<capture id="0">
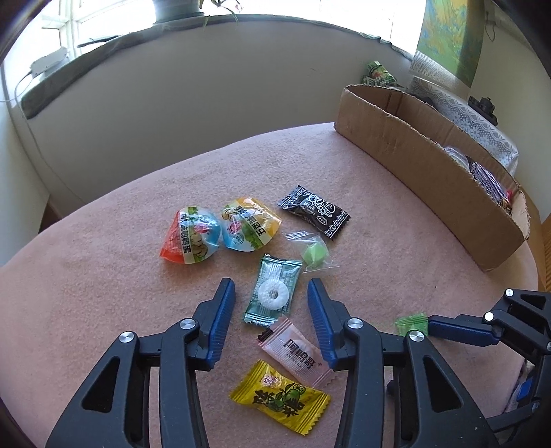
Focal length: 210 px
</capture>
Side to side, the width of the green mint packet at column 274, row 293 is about 22 mm.
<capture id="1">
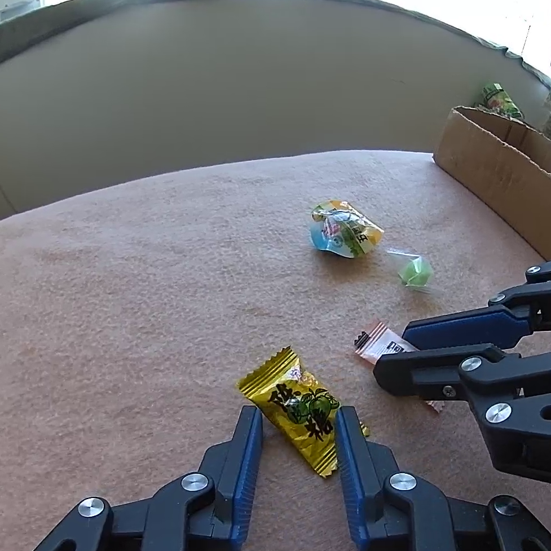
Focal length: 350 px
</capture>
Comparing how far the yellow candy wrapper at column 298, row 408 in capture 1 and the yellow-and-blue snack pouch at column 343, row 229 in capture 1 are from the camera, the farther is the yellow-and-blue snack pouch.
